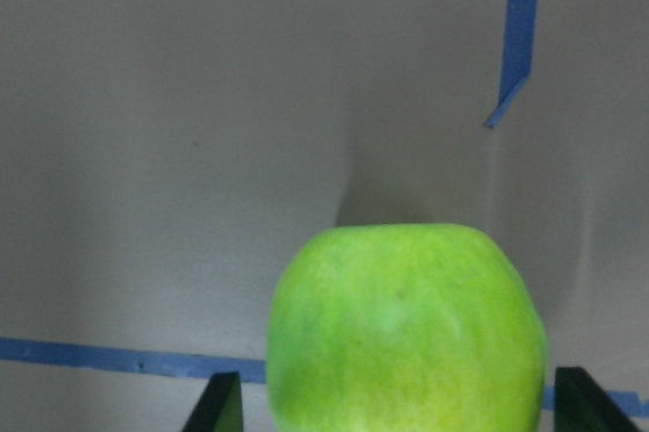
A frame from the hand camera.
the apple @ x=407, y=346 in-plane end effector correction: 2 mm right, 20 mm up.
